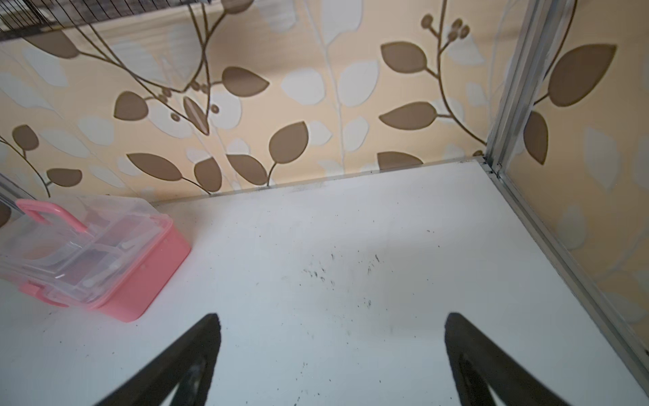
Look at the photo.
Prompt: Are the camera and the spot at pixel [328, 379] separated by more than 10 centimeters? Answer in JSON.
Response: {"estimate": true}

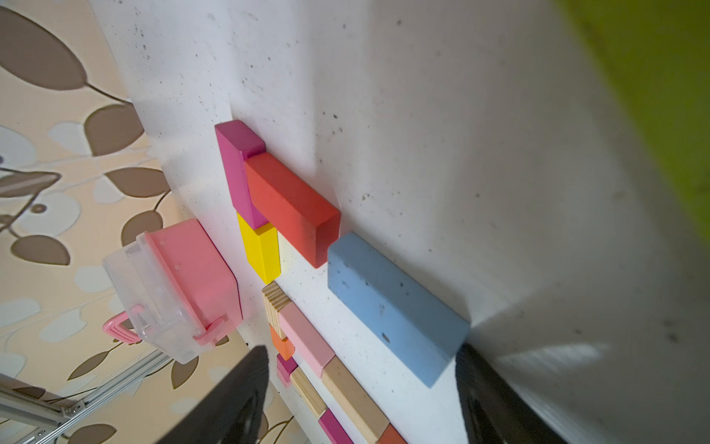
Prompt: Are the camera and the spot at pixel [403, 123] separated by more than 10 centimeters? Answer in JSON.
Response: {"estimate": false}

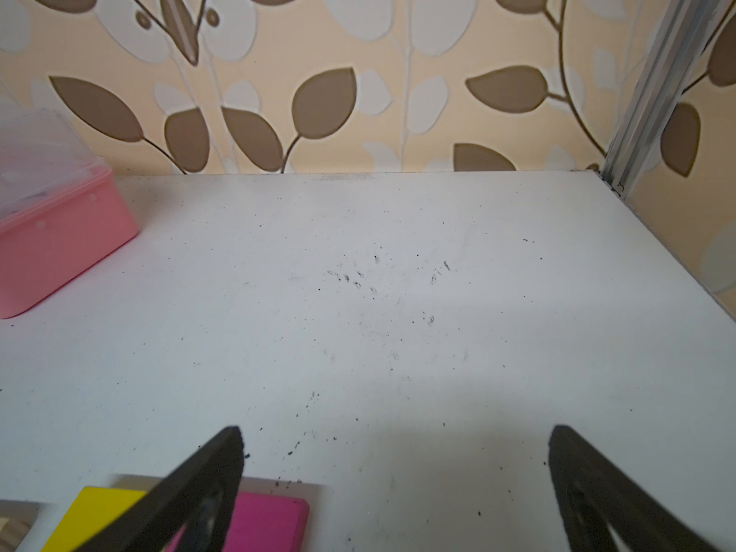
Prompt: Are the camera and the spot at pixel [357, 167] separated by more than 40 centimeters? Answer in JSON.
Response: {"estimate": true}

